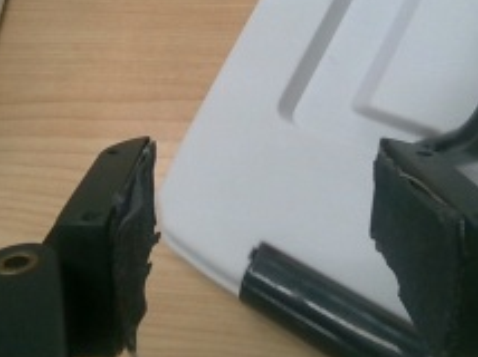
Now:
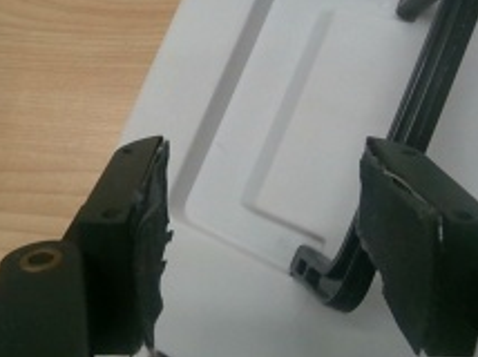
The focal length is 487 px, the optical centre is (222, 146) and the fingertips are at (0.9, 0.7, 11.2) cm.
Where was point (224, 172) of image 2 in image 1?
[334, 82]
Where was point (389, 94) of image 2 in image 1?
out of view
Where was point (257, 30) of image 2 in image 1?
out of view
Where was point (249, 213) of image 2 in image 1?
[360, 116]
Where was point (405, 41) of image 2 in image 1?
out of view
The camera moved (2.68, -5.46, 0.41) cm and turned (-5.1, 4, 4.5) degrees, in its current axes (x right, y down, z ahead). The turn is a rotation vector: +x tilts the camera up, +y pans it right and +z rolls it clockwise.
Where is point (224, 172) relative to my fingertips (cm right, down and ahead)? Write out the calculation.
In image 1: (334, 82)
Lens distortion: small
Corrected for the turn = (334, 82) rotated by (5.1, -4, -4.5) degrees = (293, 31)
Disparity in y = 31 − 172 = -141 px
Pixels from centre = 31 − 146 = -115 px
Depth = (focal length × move down − pixels from centre × move ahead) / disparity = (487 × (-5.46) − (-115) × 0.41) / (-141) = (-2659.02 − (-47.15)) / (-141) = -2611.87 / (-141) = 18.5 cm
Right of the camera = (x − centre x) × depth / focal length = (224 − 222) × 18.5 / 487 = 0.1 cm
Down from the camera = (y − centre y) × depth / focal length = (172 − 146) × 18.5 / 487 = 1.0 cm
From the fingertips = (right, down, depth) − fingertips = (0.1, 1.0, 18.5) − (0.9, 0.7, 11.2) = (-0.8, 0.3, 7.3) cm
If I closed now, would that point be between the fingertips? no
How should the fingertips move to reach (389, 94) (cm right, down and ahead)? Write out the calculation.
In image 1: out of view, so can't triangulate
Estimated depth ≈ 16.5 cm
Right of the camera = (x − centre x) × depth / focal length = (389 − 222) × 16.5 / 487 = 5.7 cm
Down from the camera = (y − centre y) × depth / focal length = (94 − 146) × 16.5 / 487 = -1.8 cm
From the fingertips = (right, down, depth) − fingertips = (5.7, -1.8, 16.5) − (0.9, 0.7, 11.2) = (4.8, -2.5, 5.3) cm
If I closed now, would that point be between the fingertips? no
